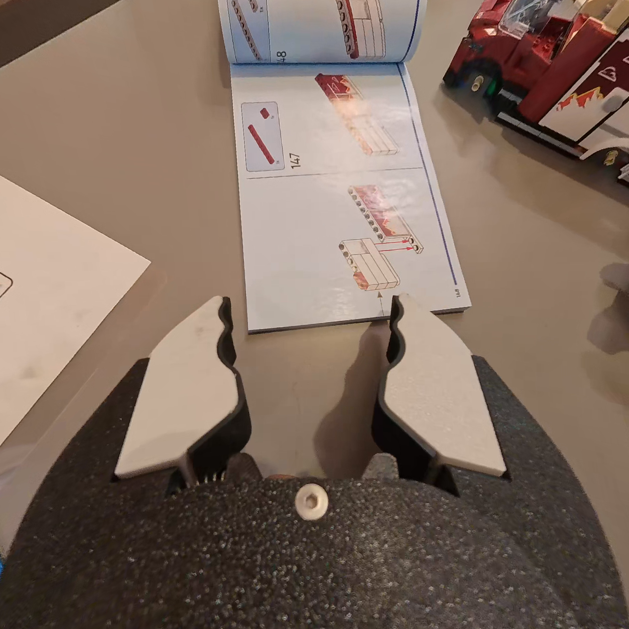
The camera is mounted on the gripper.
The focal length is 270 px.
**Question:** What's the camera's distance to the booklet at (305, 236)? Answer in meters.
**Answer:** 0.164 meters

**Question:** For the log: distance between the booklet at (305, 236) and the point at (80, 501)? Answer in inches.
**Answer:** 5.7 inches

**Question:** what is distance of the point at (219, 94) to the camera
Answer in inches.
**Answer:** 7.5 inches

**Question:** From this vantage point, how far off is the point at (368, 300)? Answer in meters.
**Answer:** 0.157 meters

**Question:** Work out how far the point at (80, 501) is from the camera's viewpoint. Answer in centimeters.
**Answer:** 5.3 centimeters

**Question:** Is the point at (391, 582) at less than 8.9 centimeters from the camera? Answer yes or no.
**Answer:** yes

